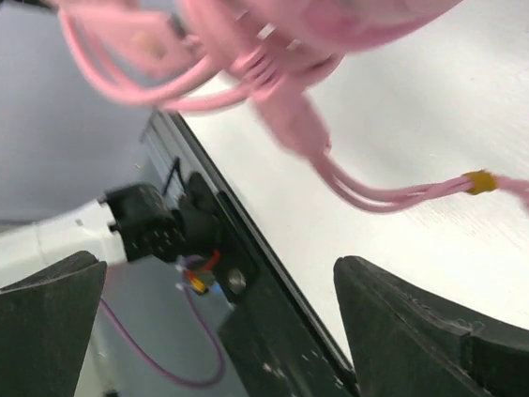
Query: Along the gripper's forward direction, how far do the fingertips have left to the padded pink headphones seen at (103, 18)? Answer in cm.
Result: Roughly 7.0 cm.
Query: Tell me the sideways offset of the padded pink headphones seen at (103, 18) relative to the end effector. Answer in cm.
Result: 4.3 cm to the left.
